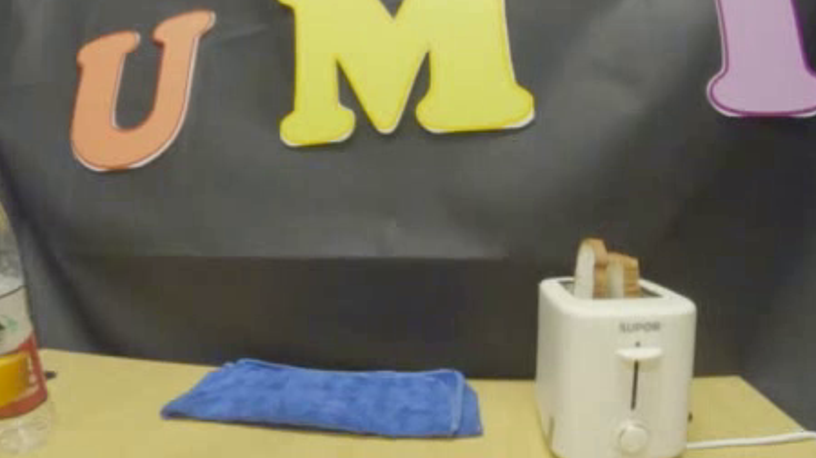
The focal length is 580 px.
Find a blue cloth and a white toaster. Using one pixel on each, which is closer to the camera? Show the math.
Blue cloth: pixel (408, 404), depth ≈ 63.0 cm
White toaster: pixel (609, 340), depth ≈ 45.0 cm
Compare the depths: 45.0 < 63.0
Closer to the camera: white toaster
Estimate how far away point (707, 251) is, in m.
0.62
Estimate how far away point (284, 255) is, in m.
0.79
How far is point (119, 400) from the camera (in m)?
0.67
